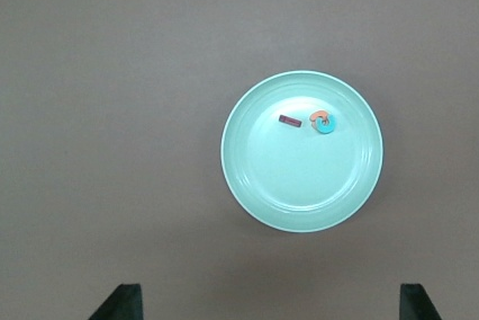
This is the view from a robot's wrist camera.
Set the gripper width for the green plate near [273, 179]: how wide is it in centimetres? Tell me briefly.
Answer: Roughly 19.9 centimetres.
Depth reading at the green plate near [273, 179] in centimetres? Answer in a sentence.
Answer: It's roughly 54.9 centimetres from the lens.
